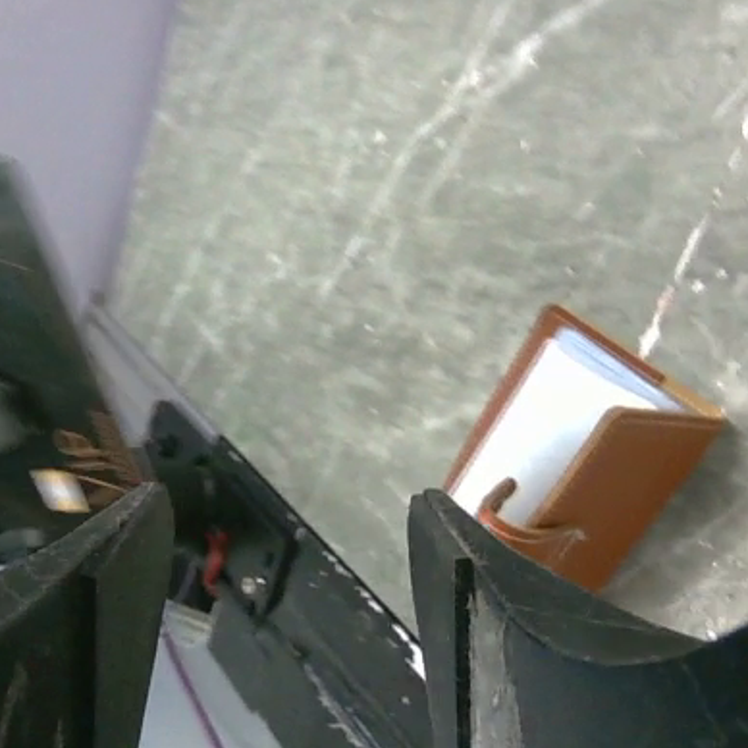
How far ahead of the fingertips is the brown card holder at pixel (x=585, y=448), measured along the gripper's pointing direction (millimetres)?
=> Roughly 57 millimetres ahead of the tips.
